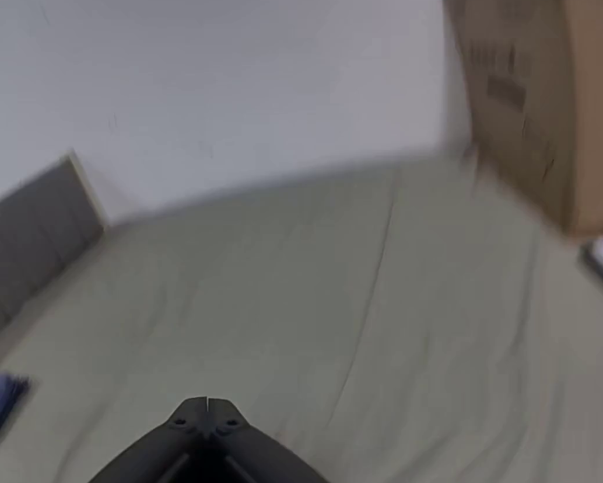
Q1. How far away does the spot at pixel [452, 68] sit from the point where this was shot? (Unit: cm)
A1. From the viewpoint of this photo, the spot at pixel [452, 68] is 95.1 cm away.

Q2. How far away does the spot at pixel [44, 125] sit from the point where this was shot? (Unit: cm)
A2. From the viewpoint of this photo, the spot at pixel [44, 125] is 110.1 cm away.

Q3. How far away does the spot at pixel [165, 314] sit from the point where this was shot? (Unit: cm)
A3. From the viewpoint of this photo, the spot at pixel [165, 314] is 61.9 cm away.

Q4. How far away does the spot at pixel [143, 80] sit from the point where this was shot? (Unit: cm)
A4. From the viewpoint of this photo, the spot at pixel [143, 80] is 102.5 cm away.

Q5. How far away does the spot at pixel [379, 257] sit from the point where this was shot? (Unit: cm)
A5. From the viewpoint of this photo, the spot at pixel [379, 257] is 63.4 cm away.

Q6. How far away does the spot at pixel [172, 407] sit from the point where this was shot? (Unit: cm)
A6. From the viewpoint of this photo, the spot at pixel [172, 407] is 41.2 cm away.

